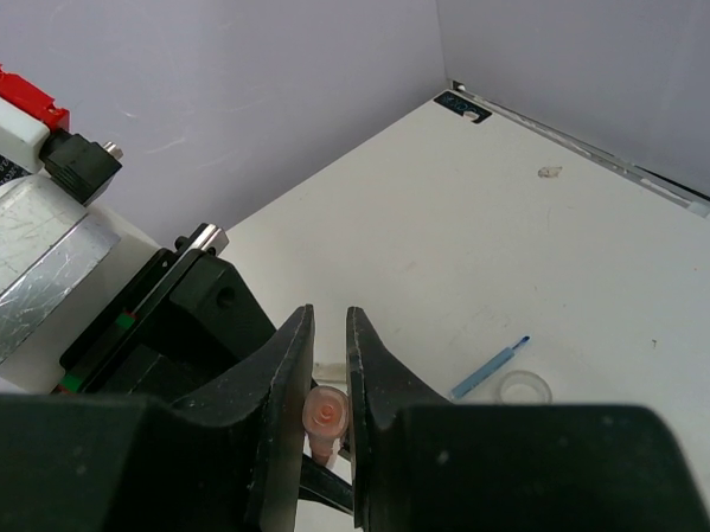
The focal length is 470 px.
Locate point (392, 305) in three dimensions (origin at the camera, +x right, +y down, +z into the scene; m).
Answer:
(0.043, 0.045, 0.531)

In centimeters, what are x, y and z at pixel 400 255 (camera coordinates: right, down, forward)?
(5.5, -1.3, 56.8)

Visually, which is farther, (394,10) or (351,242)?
(394,10)

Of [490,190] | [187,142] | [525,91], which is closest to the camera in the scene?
[490,190]

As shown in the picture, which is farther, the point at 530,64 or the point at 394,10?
the point at 394,10

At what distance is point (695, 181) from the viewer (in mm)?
542

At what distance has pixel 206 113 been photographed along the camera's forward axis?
65.0 centimetres

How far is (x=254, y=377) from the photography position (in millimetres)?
89

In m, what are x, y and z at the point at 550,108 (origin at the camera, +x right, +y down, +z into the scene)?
(0.289, -0.233, 0.685)

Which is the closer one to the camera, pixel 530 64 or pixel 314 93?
pixel 530 64

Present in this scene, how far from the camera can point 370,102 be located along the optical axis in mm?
797

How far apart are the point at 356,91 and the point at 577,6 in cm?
34.1

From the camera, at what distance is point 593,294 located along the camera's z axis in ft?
1.565

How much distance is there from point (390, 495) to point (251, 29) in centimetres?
67.7

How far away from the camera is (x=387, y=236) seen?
591 millimetres

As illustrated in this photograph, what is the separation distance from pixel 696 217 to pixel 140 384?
0.569 meters

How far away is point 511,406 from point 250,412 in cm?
4.4

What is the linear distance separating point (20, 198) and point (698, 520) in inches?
5.20

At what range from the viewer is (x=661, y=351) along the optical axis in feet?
1.405

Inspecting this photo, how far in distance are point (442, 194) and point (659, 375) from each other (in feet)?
1.028

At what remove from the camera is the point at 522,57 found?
2.207ft

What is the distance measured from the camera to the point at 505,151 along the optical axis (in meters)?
0.623

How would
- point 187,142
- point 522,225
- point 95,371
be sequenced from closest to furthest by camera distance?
point 95,371 → point 522,225 → point 187,142
